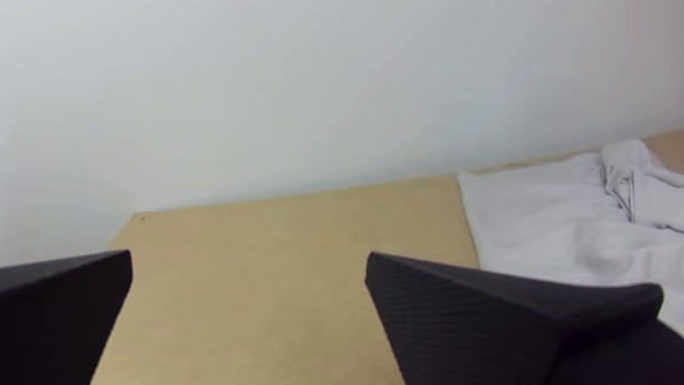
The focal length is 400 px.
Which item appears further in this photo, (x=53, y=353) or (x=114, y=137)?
(x=114, y=137)

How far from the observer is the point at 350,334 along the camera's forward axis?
0.293m

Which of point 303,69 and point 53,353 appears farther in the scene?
point 303,69

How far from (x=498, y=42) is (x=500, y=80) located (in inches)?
2.34

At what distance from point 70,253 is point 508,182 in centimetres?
69.6

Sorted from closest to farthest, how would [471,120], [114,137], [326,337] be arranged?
[326,337] < [114,137] < [471,120]

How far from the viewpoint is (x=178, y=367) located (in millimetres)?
261

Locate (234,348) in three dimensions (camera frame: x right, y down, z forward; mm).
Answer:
(-77, 122, 283)

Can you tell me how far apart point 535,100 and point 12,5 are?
2.801 feet

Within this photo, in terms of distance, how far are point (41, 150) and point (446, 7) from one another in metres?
0.659

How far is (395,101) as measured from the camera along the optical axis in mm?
565

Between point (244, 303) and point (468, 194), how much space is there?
31.5 cm

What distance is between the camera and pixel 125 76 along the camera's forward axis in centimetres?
48.1

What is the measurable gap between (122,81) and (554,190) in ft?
2.004

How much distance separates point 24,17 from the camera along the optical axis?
0.413 meters

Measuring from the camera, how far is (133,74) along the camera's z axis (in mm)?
483

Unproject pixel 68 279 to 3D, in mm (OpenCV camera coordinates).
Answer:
(-52, 19, 64)

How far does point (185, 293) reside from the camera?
354 millimetres

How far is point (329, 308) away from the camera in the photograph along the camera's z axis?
0.327m

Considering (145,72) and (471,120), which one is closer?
(145,72)

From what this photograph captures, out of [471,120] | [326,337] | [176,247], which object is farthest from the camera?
[471,120]

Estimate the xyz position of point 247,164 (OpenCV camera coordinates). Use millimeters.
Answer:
(-134, -39, 557)

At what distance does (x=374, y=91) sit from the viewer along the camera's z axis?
21.87 inches
